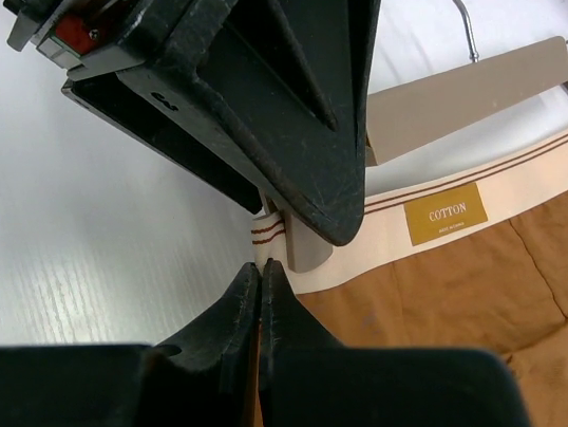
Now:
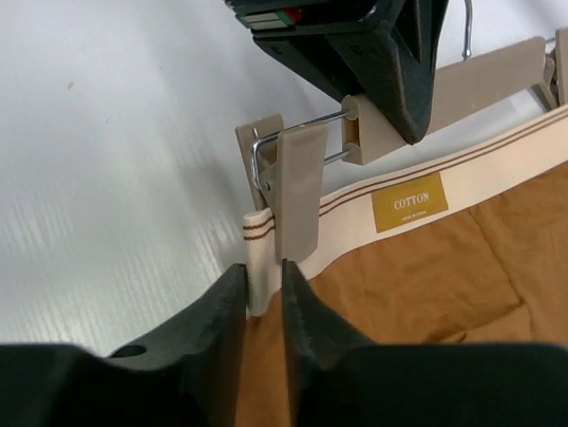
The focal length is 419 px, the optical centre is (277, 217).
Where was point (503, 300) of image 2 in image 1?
[546, 319]
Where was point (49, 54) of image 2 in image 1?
hidden
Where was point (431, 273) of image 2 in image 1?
[471, 288]
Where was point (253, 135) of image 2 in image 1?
hidden
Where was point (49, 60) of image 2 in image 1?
hidden
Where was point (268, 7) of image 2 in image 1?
moved
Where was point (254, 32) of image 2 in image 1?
moved
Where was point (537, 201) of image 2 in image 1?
out of view
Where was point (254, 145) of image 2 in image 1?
hidden
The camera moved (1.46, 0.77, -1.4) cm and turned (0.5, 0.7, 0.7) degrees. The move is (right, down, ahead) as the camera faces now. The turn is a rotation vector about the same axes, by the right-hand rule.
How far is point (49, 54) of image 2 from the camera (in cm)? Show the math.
In image 1: hidden, so can't triangulate
Estimated depth ≈ 25.5 cm
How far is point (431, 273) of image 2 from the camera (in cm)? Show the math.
In image 1: (471, 288)
Lens distortion: small
Corrected for the turn = (471, 288) rotated by (-0.5, -0.7, -0.7) degrees = (466, 289)
Parallax in x = 466 - 431 = 35 px
Pixels from centre = 466 - 277 = 189 px
Depth = (focal length * move right - pixels from centre * move ahead) / parallax = (419 * 1.46 - 189 * (-1.4)) / 35 = (611.74 - (-264.6)) / 35 = 876.34 / 35 = 25.0 cm
